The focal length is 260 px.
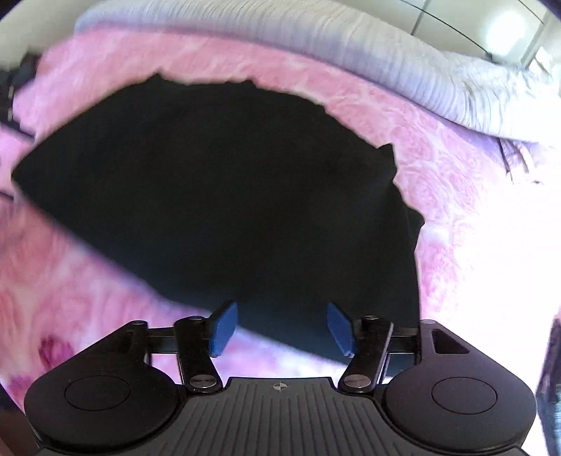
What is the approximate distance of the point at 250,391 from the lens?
52 millimetres

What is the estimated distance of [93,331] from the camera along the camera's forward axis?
17.8cm

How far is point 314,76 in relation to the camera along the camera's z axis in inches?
17.89

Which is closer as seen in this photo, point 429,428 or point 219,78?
point 429,428

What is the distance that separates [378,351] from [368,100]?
1.720 ft

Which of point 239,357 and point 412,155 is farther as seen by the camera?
point 412,155

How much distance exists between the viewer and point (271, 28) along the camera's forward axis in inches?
17.37

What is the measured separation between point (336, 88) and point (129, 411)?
0.55 meters

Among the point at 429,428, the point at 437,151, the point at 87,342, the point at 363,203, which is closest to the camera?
the point at 429,428

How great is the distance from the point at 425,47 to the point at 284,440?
0.73m

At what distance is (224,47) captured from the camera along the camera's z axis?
45.2cm

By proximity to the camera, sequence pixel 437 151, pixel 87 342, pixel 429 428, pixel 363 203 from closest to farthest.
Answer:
pixel 429 428 → pixel 87 342 → pixel 363 203 → pixel 437 151

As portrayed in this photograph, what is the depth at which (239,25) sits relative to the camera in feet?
1.46

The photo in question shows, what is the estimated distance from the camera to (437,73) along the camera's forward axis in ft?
1.47

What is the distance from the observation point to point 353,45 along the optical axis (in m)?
0.45

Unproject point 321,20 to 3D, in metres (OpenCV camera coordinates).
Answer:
(0.087, -0.529, 0.446)

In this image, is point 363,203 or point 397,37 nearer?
point 363,203

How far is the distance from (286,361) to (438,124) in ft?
1.95

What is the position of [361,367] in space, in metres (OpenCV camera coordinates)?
(0.020, 0.032, 0.061)

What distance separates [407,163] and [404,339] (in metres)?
0.38

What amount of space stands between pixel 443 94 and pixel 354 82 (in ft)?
0.72

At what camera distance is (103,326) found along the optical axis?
7.25 inches

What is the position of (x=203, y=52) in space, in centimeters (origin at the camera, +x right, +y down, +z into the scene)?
(-17.4, -41.3, 43.1)
